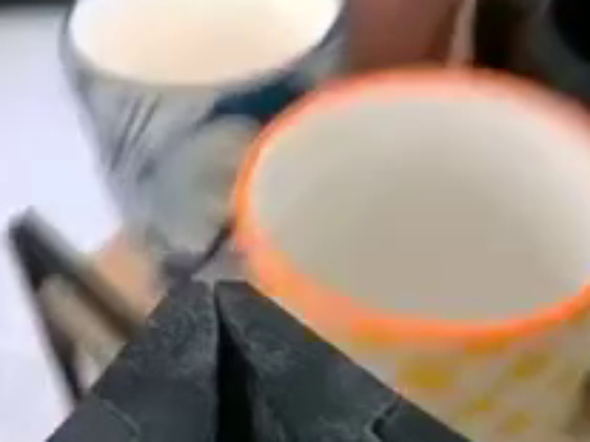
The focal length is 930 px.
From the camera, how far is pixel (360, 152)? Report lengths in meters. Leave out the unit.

0.235

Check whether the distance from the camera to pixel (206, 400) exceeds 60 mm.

Yes.

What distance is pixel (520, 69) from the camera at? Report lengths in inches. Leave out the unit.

10.3

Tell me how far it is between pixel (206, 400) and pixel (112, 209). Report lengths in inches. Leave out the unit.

20.4

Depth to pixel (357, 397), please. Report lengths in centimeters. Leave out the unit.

7.8

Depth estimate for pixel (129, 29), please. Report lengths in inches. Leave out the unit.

11.0

